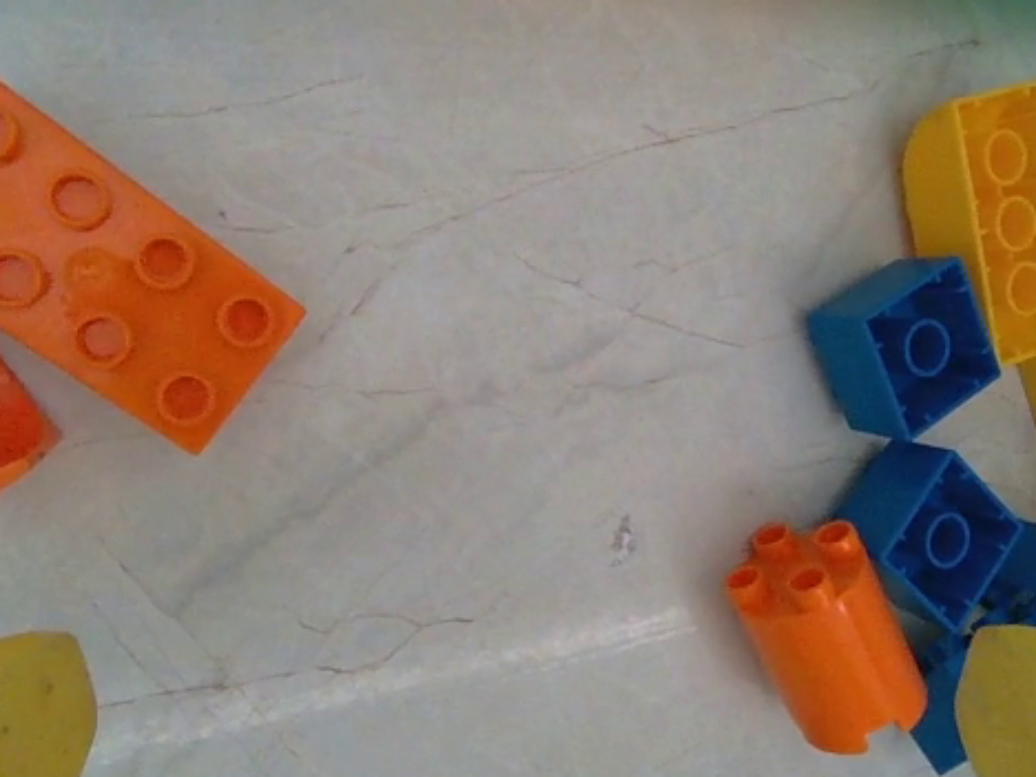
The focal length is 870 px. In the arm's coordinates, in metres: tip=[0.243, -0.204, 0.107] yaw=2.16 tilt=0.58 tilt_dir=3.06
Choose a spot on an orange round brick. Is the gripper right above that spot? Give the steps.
Orange round brick: pixel (829, 629)
Where the gripper would land: (354, 518)
Offset right in the picture ≈ 0.095 m
Offset up in the picture ≈ -0.026 m
Picture right, in the arm's axes = (cos(yaw), sin(yaw)) = (cos(2.16), sin(2.16)) = (-0.556, 0.831)
Picture up, in the arm's axes = (-sin(yaw), cos(yaw)) = (-0.831, -0.556)
Move = offset right × picture right + offset up × picture up = 0.095 × (-0.556, 0.831) + (-0.026) × (-0.831, -0.556) = (-0.031, 0.093) m
Goal = tip + move = (0.243, -0.204) + (-0.031, 0.093) = (0.212, -0.111) m
Distance to move = √((-0.031)² + 0.093²) = 0.098 m
Lined up (within 0.02 m)? 0.098 ≥ 0.02, so no
